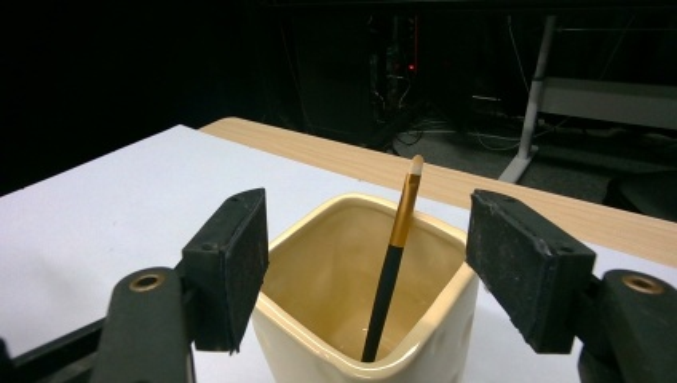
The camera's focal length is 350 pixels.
<question>Estimate depth: the spot at (83,283). Use cm.</question>
<answer>31.3 centimeters.</answer>
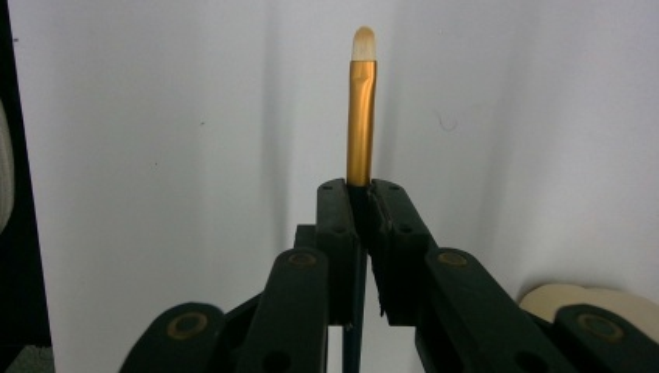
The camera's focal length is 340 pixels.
<question>Estimate depth: the spot at (153,221). Use cm.</question>
<answer>17.6 centimeters.</answer>
